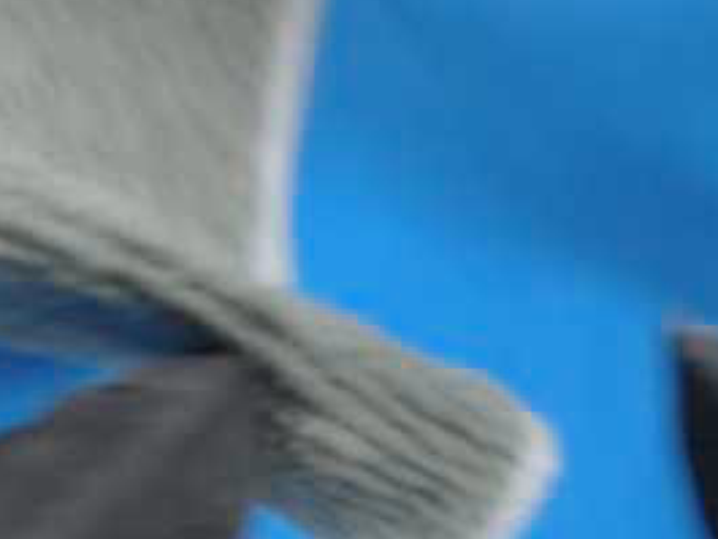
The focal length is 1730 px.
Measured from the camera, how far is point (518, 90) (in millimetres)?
257

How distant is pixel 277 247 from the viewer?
0.222m

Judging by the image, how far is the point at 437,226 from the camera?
24.5cm

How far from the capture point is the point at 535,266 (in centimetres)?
25.4

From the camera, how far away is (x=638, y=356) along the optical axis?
0.261 m

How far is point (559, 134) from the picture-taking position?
10.23 inches

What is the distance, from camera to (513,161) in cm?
25.4

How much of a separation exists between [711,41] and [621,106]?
0.077 feet

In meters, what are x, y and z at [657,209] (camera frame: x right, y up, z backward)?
(0.047, 0.009, -0.268)

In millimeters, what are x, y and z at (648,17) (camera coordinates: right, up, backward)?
(46, 40, -273)

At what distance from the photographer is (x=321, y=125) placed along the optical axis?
9.19 inches

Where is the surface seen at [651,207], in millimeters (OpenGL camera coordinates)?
(46, 10, -268)

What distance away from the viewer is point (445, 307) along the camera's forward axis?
9.59 inches

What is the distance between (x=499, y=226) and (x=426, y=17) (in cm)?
3.2
